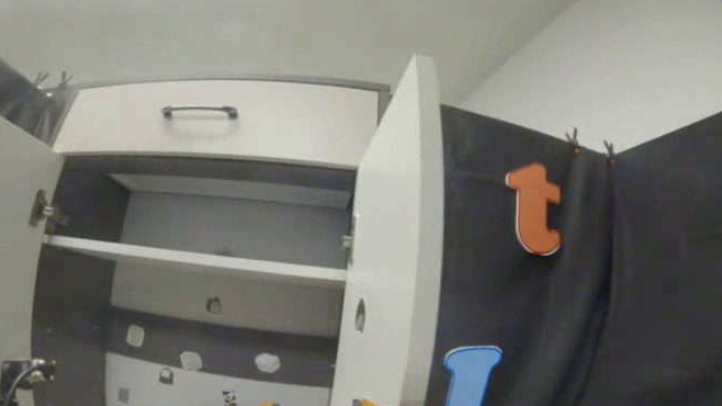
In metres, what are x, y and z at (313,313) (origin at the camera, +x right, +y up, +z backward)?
(-0.093, -0.249, -0.669)

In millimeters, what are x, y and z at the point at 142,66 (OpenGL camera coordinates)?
(-1300, 1045, -1768)

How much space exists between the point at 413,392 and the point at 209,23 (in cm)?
205.6

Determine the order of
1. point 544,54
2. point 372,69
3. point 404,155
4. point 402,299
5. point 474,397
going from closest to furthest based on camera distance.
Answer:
point 402,299 → point 404,155 → point 474,397 → point 544,54 → point 372,69

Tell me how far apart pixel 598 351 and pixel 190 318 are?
105.7 cm

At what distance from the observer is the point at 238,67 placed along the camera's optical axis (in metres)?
1.986

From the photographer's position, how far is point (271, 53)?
1.888 metres

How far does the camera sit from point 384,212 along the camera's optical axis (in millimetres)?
269

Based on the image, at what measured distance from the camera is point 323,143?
45.5 cm

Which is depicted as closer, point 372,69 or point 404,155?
point 404,155

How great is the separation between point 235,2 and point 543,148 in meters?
1.587

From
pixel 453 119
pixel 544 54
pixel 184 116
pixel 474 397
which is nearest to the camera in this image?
pixel 184 116

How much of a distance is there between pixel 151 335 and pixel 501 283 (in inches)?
30.49

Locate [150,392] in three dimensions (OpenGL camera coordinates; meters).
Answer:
(-0.435, -0.438, -0.542)

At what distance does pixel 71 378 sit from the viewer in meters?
0.407

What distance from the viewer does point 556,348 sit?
0.717m

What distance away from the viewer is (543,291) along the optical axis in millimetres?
762

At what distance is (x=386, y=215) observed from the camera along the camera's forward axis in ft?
0.863

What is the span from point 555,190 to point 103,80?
1049mm

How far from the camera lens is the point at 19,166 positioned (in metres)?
0.299

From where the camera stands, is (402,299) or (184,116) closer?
(402,299)

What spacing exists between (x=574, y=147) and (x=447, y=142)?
0.494 metres

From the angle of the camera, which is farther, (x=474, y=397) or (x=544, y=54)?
(x=544, y=54)
